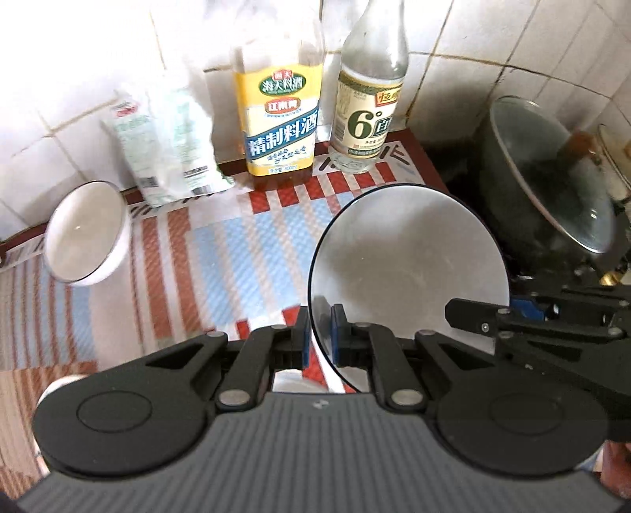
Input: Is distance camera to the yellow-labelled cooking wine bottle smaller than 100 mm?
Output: No
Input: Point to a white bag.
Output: (170, 146)
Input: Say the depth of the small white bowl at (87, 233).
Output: Around 266 mm
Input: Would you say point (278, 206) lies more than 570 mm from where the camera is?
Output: No
